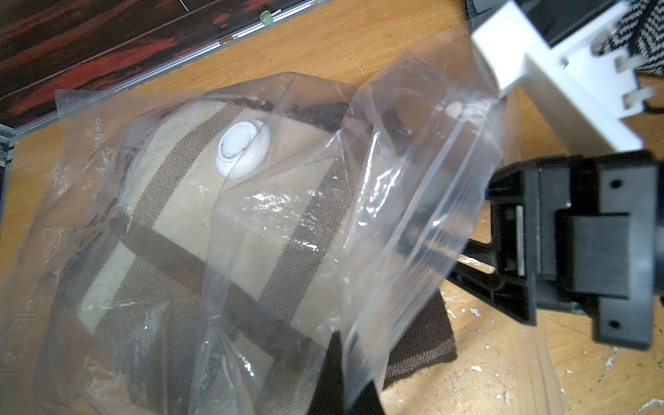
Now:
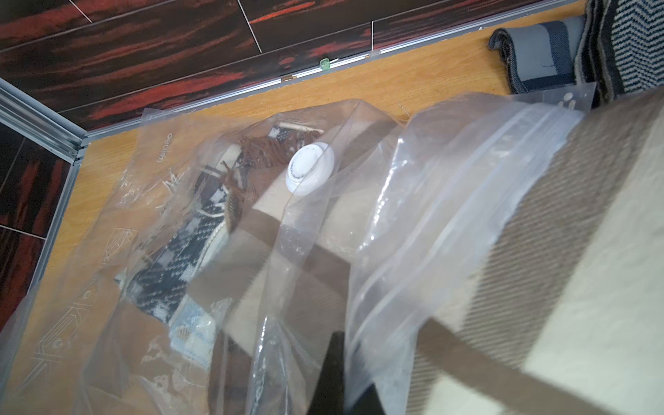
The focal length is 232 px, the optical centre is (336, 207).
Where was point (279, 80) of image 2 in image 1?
[218, 43]
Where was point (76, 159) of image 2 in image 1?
[7, 161]
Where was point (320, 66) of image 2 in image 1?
[261, 22]
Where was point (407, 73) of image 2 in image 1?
[357, 18]
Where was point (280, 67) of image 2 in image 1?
[215, 27]
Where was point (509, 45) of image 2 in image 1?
out of view
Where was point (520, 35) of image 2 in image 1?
out of view
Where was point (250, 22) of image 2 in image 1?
out of view
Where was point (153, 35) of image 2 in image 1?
[48, 1]
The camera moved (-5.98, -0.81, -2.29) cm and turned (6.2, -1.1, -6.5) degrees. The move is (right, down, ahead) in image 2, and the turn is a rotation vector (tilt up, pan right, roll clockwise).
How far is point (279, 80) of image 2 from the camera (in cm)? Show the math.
Same point in image 1: (218, 43)
Lens distortion: small, but non-square pixels can throw off triangulation
Depth ≈ 47.2 cm
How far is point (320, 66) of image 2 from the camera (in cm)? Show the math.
Same point in image 1: (261, 22)
Lens distortion: small, but non-square pixels can throw off triangulation
Depth ≈ 47.0 cm
